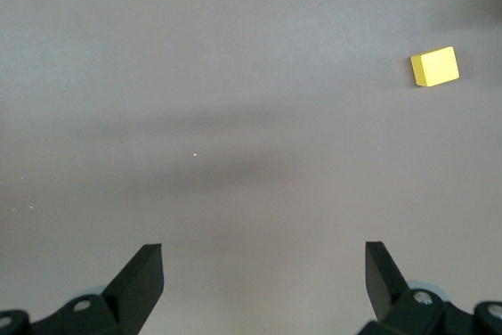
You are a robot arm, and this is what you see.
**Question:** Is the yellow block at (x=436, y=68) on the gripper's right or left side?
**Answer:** right

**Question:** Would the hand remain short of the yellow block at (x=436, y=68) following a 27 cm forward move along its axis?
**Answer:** yes

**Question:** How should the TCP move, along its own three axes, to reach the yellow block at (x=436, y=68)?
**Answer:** 23.8 cm to the right, then 10.1 cm up, then 36.3 cm forward

